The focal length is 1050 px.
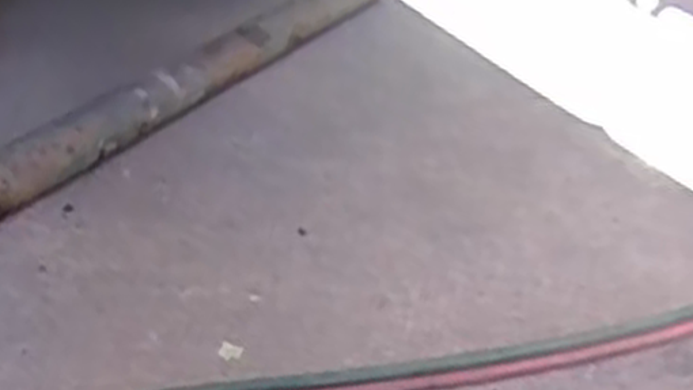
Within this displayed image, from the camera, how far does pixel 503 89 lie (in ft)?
4.542

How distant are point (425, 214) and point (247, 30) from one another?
0.387 m

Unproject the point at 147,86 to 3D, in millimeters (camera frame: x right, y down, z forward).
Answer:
(-216, -118, 1128)

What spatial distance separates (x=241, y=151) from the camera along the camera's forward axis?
1.172 meters

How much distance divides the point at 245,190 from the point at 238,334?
24.9 centimetres

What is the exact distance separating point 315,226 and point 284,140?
0.613 ft

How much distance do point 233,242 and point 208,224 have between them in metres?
0.035

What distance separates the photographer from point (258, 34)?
1335mm

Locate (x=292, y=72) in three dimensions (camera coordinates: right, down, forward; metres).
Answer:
(-0.068, -0.155, 1.331)

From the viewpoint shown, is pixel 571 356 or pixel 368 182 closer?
pixel 571 356

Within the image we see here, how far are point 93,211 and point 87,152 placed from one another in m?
0.078

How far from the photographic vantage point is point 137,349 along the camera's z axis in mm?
844

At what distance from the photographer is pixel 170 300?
903mm

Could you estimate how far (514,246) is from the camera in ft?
3.373

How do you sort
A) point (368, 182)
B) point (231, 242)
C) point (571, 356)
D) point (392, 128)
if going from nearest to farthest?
point (571, 356)
point (231, 242)
point (368, 182)
point (392, 128)

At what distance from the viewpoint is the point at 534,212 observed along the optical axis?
3.559 feet

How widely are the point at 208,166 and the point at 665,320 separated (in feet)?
1.590

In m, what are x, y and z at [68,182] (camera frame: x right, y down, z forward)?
(-0.279, -0.012, 1.041)

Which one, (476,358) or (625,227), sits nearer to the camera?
(476,358)

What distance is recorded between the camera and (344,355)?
34.58 inches

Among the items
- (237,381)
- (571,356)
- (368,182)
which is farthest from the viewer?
(368,182)

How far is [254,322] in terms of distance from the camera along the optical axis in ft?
2.938

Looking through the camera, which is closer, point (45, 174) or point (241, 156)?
point (45, 174)
